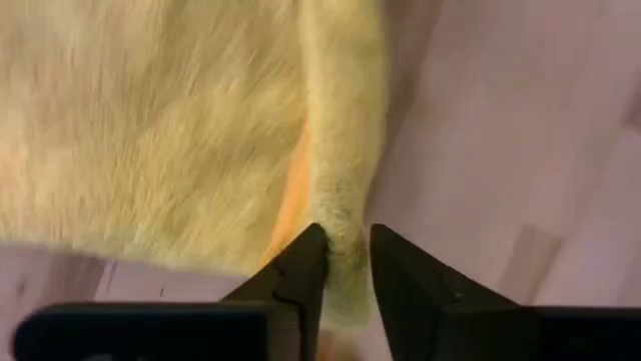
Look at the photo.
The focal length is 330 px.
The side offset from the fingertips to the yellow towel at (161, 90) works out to 6.8 cm to the left.
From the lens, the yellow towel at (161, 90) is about 11.6 cm away.
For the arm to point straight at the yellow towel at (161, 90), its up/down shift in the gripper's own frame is 4.7 cm up.
